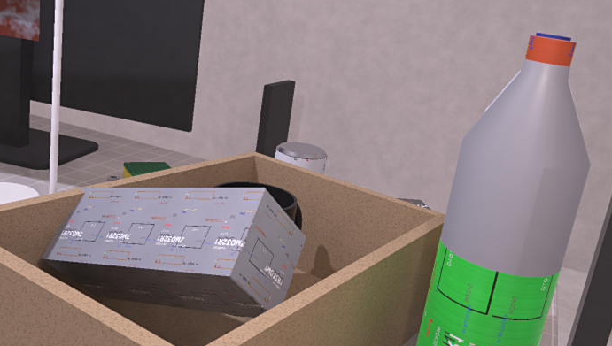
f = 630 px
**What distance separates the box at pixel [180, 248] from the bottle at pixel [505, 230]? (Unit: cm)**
22.8 cm

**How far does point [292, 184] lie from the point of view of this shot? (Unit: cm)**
Approximately 73.0 cm.

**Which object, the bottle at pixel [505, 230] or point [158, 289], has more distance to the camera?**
Point [158, 289] is the farther one.

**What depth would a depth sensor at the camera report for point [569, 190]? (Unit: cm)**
41.7 cm, roughly.

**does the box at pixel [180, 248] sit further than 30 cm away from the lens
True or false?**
True

